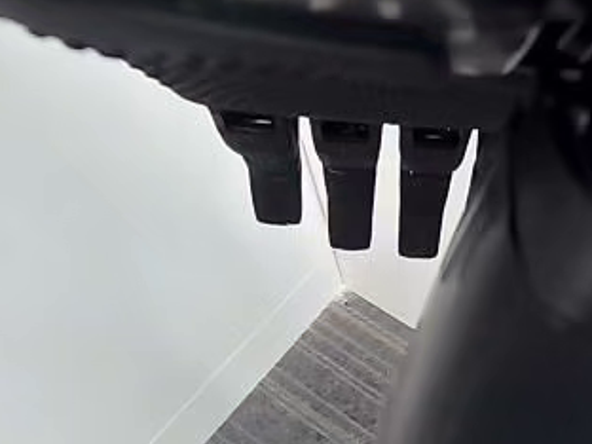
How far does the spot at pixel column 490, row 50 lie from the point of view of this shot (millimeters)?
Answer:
57 mm
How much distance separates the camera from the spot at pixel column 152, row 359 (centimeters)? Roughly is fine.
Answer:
61 cm
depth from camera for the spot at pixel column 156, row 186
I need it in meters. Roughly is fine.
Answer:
0.51 m
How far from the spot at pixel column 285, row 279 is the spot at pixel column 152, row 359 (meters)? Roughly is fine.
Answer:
0.18 m
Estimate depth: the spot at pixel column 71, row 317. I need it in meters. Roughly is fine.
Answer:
0.51 m
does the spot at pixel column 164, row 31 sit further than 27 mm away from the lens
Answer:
Yes
